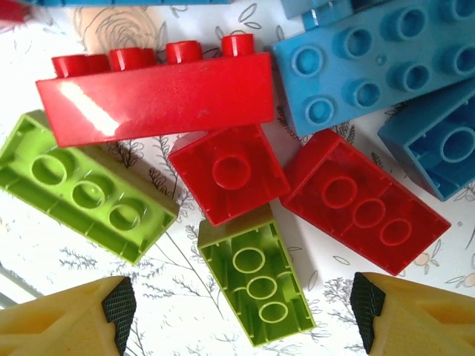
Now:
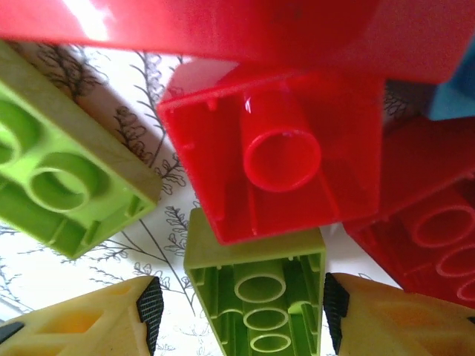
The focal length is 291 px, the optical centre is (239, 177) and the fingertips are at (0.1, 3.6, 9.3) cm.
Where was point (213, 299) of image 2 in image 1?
[224, 277]
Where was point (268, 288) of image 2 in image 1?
[255, 261]
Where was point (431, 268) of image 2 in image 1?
[355, 225]
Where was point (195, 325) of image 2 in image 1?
[226, 330]
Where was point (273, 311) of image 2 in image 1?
[264, 279]
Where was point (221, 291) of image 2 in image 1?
[229, 274]
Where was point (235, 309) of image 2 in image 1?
[242, 287]
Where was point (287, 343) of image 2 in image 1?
[285, 310]
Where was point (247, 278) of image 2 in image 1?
[238, 252]
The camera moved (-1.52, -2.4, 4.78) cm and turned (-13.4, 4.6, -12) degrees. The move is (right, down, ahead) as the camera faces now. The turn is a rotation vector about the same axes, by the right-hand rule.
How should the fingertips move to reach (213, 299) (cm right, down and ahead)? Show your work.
Match in image 1: (224, 277)
Lens distortion: small
Corrected for the turn = (224, 277) rotated by (13.4, -4.6, 12) degrees = (189, 199)
Parallax in y = 199 − 299 = -100 px
Pixels from centre = 199 − 177 = 22 px
Depth = (focal length × move down − pixels from centre × move ahead) ÷ parallax = (291 × (-2.4) − 22 × 4.78) ÷ (-100) = (-698.4 − 105.16) ÷ (-100) = -803.56 ÷ (-100) = 8.0 cm
Right of the camera = (x − centre x) × depth ÷ focal length = (213 − 239) × 8.0 ÷ 291 = -0.7 cm
Down from the camera = (y − centre y) × depth ÷ focal length = (299 − 177) × 8.0 ÷ 291 = 3.4 cm
From the fingertips = (right, down, depth) − fingertips = (-0.7, 3.4, 8.0) − (0.1, 3.6, 9.3) = (-0.8, -0.2, -1.3) cm
Is that point where the fingertips would close? yes
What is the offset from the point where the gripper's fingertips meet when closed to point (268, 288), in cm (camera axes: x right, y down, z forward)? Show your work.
Match in image 1: (255, 261)
Lens distortion: small
Corrected for the turn = (255, 261) rotated by (13.4, -4.6, 12) degrees = (221, 190)
Parallax in y = 190 − 288 = -98 px
Pixels from centre = 190 − 177 = 13 px
Depth = (focal length × move down − pixels from centre × move ahead) ÷ parallax = (291 × (-2.4) − 13 × 4.78) ÷ (-98) = (-698.4 − 62.14) ÷ (-98) = -760.54 ÷ (-98) = 7.8 cm
Right of the camera = (x − centre x) × depth ÷ focal length = (268 − 239) × 7.8 ÷ 291 = 0.8 cm
Down from the camera = (y − centre y) × depth ÷ focal length = (288 − 177) × 7.8 ÷ 291 = 3.0 cm
From the fingertips = (right, down, depth) − fingertips = (0.8, 3.0, 7.8) − (0.1, 3.6, 9.3) = (0.7, -0.6, -1.5) cm
Is that point where the fingertips would close? maybe
